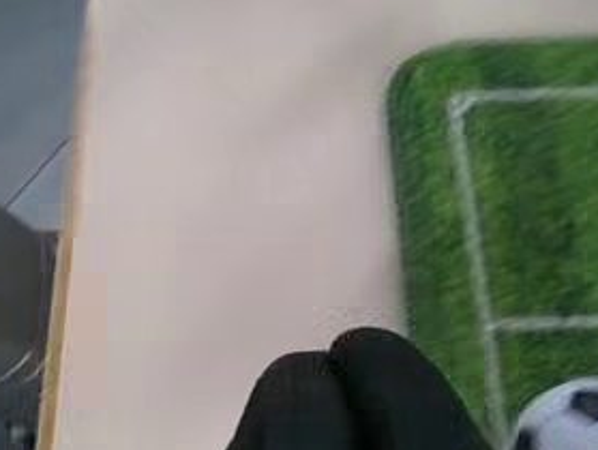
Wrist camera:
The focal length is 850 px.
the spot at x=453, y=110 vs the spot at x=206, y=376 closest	spot at x=206, y=376
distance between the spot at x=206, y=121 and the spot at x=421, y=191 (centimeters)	4.3
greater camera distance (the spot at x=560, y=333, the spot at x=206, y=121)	spot at x=206, y=121
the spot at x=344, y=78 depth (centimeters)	16.8
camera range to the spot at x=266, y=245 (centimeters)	14.8
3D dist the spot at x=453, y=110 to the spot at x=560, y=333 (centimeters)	4.8
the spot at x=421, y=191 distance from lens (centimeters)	15.2
